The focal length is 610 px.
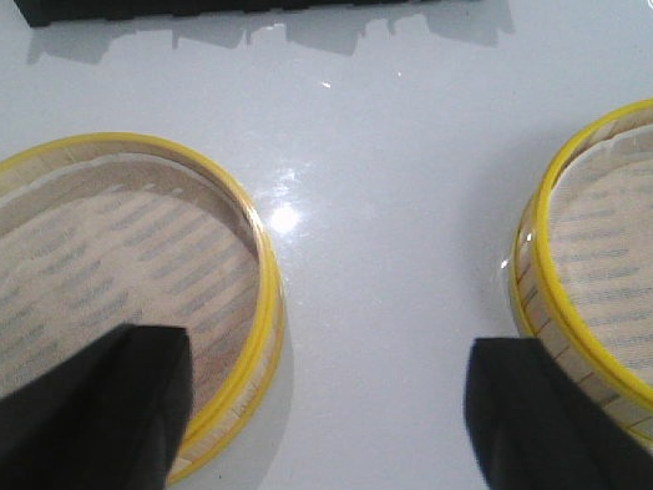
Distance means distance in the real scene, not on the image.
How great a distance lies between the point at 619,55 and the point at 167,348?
1.639 feet

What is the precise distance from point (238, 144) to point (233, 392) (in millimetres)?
213

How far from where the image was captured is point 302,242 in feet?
1.420

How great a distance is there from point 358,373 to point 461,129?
0.206 metres

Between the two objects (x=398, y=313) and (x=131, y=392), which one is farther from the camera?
(x=398, y=313)

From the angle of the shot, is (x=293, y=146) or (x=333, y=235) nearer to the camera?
(x=333, y=235)

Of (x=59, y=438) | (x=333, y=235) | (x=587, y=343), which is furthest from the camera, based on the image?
(x=333, y=235)

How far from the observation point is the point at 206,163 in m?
0.384

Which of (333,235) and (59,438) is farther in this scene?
(333,235)

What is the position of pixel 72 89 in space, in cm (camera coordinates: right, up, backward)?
(-20.5, 12.6, -49.7)

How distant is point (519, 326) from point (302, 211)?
168mm

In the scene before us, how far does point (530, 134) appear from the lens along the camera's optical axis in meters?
0.465

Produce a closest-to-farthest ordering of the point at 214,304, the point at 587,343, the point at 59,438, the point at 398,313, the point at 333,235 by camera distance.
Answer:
1. the point at 59,438
2. the point at 587,343
3. the point at 214,304
4. the point at 398,313
5. the point at 333,235

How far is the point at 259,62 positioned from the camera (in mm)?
504

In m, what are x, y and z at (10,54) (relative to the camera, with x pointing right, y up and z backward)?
(-0.264, 0.160, -0.515)

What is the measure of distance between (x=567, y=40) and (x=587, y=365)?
29.4cm

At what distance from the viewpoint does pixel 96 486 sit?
0.078 metres

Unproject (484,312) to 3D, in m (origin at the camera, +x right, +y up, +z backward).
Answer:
(0.105, -0.045, -0.406)

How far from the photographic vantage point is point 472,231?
43.2 centimetres

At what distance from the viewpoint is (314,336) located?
1.323 ft

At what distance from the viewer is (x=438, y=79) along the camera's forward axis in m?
0.491

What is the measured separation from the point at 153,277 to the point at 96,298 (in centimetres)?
3.7

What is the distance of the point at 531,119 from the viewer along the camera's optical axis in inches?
18.53
